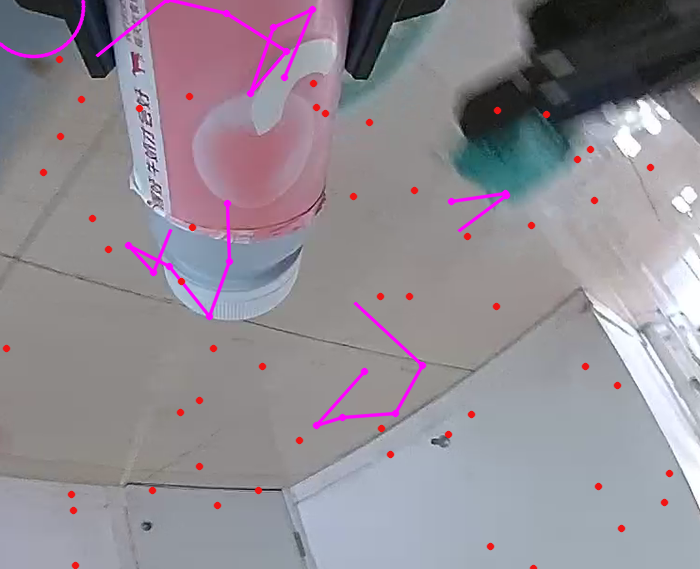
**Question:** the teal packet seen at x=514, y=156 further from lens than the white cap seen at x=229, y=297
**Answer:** yes

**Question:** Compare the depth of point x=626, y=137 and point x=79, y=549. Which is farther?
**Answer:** point x=79, y=549

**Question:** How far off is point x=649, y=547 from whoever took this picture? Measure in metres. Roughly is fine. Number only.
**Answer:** 1.5

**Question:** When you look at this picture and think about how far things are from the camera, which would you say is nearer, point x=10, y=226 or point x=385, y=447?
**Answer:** point x=10, y=226

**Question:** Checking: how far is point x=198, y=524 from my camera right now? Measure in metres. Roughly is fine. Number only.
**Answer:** 1.9

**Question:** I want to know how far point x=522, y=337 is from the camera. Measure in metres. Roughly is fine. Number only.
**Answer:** 1.9

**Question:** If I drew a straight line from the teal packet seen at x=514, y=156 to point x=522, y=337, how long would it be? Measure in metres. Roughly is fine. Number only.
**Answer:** 1.8

